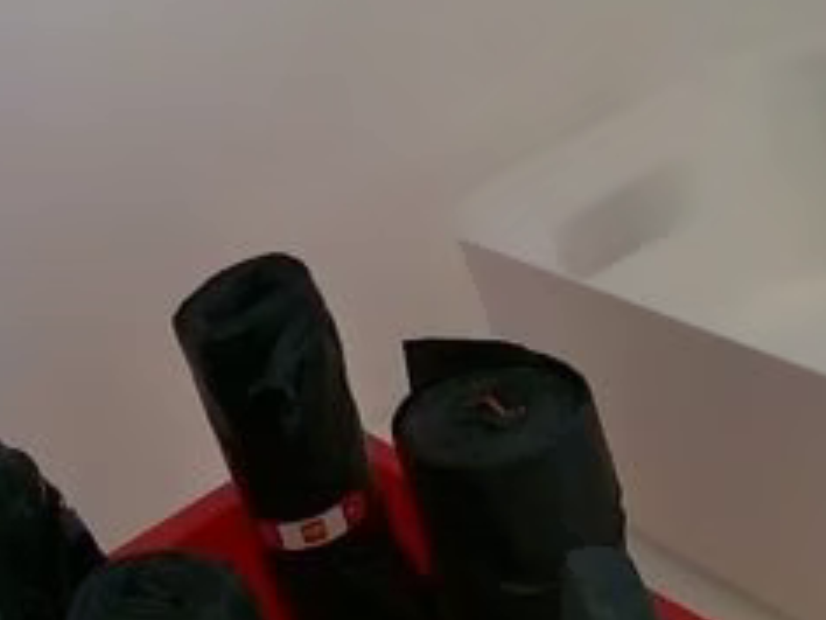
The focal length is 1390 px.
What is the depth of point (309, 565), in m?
0.421
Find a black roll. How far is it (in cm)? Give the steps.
Position in the image: (257, 331)
Edge pixels: (255, 518), (369, 473)
Apparent size = √((369 − 255)² + (518 − 473)²) = 123 px
True size ≈ 3.7 cm
Distance = focal length × true size / apparent size = 1390 × 3.7 / 123 = 41.8 cm
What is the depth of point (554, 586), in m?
0.310
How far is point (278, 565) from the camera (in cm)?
42.6
